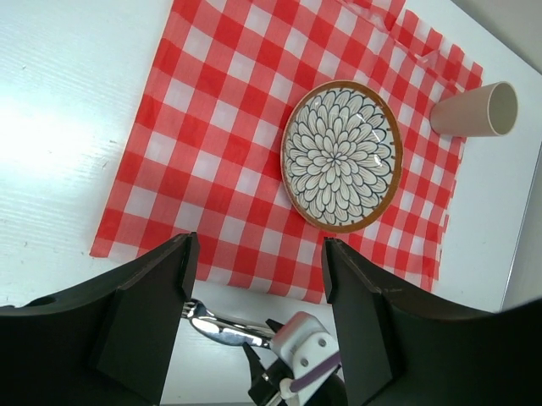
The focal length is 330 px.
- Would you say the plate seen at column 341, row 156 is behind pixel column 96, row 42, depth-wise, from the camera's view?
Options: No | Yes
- Yes
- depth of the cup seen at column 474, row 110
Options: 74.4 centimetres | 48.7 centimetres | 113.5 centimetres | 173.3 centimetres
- 48.7 centimetres
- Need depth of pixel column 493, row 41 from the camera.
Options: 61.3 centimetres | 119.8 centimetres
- 61.3 centimetres
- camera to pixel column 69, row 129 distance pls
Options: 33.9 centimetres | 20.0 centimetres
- 33.9 centimetres
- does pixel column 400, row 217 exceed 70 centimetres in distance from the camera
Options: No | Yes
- No
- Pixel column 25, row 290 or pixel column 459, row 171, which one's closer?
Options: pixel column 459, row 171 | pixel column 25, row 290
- pixel column 25, row 290
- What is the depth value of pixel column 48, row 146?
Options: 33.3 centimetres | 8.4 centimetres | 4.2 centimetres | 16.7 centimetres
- 33.3 centimetres
